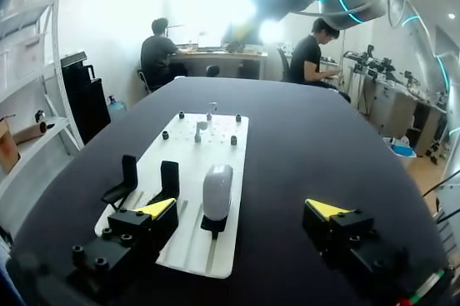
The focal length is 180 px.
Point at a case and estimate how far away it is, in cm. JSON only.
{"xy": [217, 192], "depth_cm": 13.6}
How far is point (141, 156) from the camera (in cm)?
24.9
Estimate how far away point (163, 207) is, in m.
0.087
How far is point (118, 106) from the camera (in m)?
1.435
